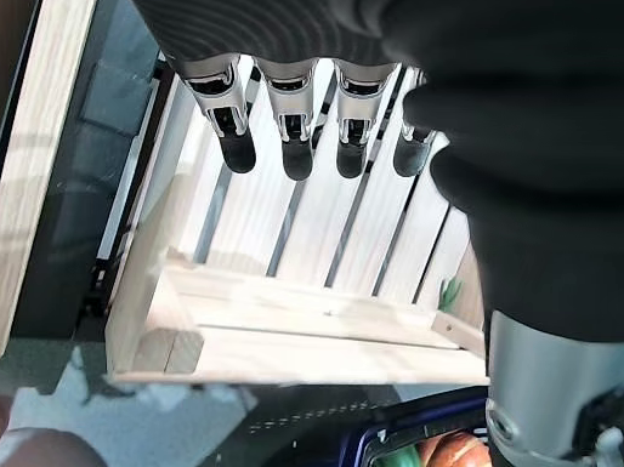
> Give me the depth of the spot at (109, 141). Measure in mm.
205 mm
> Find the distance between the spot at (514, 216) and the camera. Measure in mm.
59 mm
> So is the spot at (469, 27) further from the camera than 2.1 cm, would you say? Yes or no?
yes
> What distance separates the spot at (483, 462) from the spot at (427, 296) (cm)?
27.9 cm
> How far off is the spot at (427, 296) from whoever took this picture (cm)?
48.6 cm
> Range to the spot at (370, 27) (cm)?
6.6 cm
